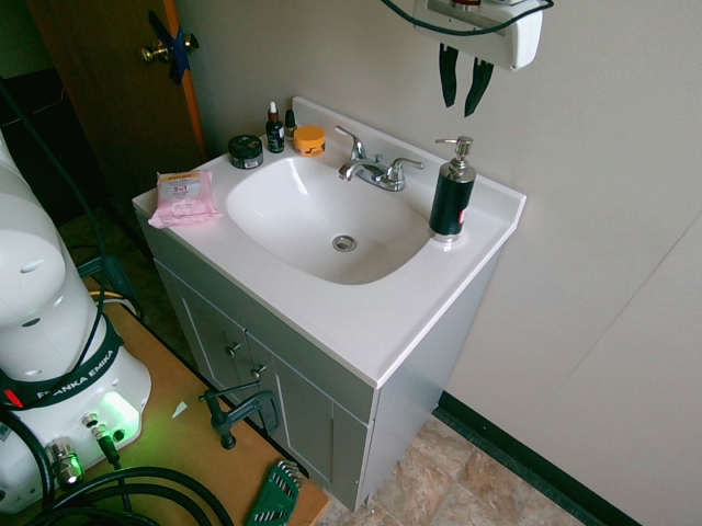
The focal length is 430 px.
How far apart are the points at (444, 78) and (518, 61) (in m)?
0.14
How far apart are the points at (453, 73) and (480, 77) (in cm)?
6.7
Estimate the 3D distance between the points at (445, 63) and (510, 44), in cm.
12.7
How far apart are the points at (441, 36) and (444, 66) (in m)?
0.04
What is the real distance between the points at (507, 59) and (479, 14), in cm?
6.9
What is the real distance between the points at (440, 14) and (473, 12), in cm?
5.8
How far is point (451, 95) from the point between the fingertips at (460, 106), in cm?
2.4
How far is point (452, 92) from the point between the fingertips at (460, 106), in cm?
2.7
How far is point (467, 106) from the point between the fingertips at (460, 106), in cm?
3.1
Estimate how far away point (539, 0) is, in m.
0.51
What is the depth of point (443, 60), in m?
0.65
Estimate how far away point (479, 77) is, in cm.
60.5
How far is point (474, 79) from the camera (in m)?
0.61
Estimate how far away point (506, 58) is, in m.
0.55
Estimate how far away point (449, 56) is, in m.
0.63
